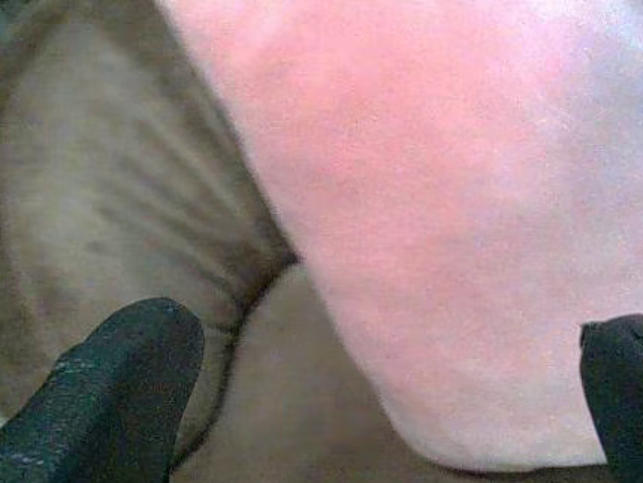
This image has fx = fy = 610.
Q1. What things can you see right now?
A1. I can see a pink item that looks like a pillow, brownish-grey cushioned upholstery, and two dark gripper fingers.

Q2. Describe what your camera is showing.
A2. A soft pink item that looks like a pillow lies on brownish-grey cushioned upholstery, with my two dark gripper fingers at the lower left and lower right.

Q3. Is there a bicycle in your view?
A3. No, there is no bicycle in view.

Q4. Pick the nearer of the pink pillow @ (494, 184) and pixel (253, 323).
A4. Weighing the pink pillow @ (494, 184) against pixel (253, 323) for camera distance, the nearer is the pink pillow @ (494, 184).

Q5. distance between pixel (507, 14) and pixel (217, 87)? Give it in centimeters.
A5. The 3D distance between pixel (507, 14) and pixel (217, 87) comes to 16.2 centimetres.

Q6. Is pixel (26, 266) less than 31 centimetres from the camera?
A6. no

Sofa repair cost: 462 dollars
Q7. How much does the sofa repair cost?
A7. The sofa repair costs 462 dollars.

